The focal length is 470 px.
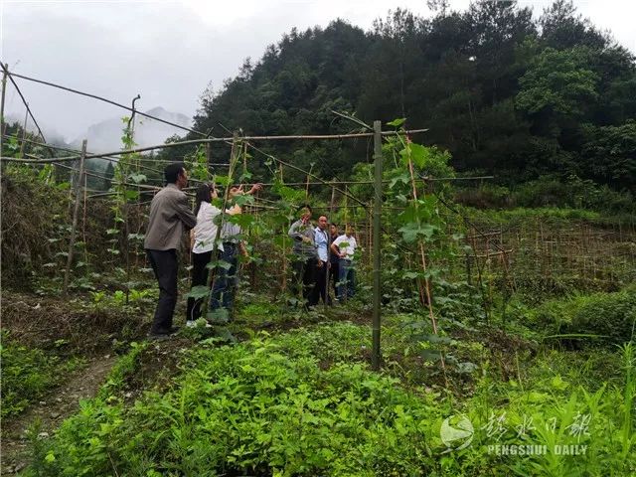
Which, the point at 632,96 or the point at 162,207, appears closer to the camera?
the point at 162,207

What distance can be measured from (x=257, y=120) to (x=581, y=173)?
70.3 ft

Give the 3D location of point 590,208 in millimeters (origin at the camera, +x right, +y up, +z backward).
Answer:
(15579, 1731, -26656)

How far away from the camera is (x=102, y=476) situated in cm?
212

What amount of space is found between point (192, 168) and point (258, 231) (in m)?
3.55

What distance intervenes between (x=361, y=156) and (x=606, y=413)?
25.6m

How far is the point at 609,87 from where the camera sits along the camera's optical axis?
1294 inches

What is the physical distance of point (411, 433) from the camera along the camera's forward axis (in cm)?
201

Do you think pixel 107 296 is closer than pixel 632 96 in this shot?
Yes

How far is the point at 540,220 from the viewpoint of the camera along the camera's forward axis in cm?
1848

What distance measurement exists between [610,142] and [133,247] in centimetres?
3166

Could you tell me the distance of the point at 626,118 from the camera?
31.6m

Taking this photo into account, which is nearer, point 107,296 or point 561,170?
point 107,296

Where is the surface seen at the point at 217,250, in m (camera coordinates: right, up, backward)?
(-0.87, -0.11, -4.04)

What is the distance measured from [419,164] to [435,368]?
1548 mm

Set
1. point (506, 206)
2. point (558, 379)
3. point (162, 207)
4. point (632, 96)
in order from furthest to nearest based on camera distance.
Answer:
1. point (632, 96)
2. point (506, 206)
3. point (162, 207)
4. point (558, 379)

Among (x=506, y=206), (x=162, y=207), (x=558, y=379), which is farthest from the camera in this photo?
(x=506, y=206)

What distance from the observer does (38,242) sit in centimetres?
633

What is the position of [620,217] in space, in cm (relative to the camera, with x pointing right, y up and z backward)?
(1555, 110, -2398)

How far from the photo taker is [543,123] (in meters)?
31.7

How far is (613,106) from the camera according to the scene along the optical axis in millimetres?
32406

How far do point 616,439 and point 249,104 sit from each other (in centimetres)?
3690

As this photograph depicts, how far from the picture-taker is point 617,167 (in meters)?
29.4
